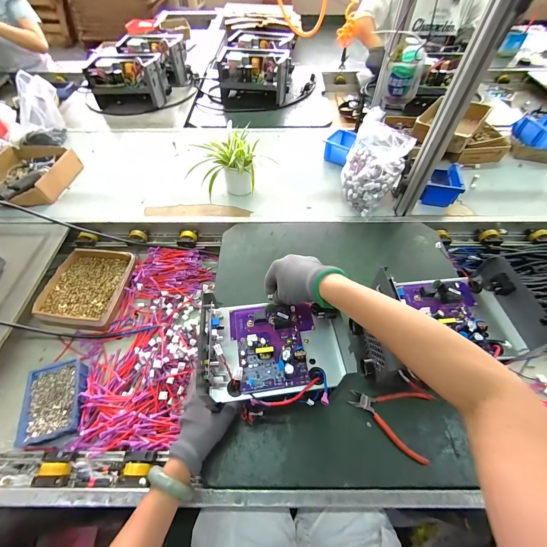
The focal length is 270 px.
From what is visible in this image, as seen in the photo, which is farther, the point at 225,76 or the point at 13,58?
the point at 13,58

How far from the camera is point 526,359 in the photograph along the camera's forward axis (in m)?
0.636

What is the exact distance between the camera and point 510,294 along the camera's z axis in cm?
43.5

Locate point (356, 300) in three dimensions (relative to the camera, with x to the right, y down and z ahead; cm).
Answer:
(10.0, 3.3, 32.8)

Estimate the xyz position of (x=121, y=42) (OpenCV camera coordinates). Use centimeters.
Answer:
(-70.4, -106.9, 125.5)

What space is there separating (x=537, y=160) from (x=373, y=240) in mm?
736

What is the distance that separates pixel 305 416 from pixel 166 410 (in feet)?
0.938

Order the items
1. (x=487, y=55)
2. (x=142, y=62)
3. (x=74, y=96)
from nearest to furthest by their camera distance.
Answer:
(x=487, y=55) < (x=142, y=62) < (x=74, y=96)

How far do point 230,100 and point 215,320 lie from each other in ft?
3.912

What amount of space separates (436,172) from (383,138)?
0.852ft

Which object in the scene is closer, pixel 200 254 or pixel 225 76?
pixel 200 254

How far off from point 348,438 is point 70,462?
501 mm

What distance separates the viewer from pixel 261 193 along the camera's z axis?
0.857 m

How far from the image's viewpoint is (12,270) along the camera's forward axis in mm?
685

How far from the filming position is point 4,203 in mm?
795

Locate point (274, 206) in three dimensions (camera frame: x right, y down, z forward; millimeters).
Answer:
(2, -204, 829)

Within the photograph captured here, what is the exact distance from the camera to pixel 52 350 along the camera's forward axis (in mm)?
660

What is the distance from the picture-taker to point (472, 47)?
486 millimetres

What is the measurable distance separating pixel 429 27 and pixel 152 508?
2.020 metres

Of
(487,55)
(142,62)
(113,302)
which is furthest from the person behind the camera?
(142,62)

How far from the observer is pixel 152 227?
2.677ft

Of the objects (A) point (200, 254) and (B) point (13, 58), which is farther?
(B) point (13, 58)

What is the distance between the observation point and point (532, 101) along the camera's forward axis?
1363 mm
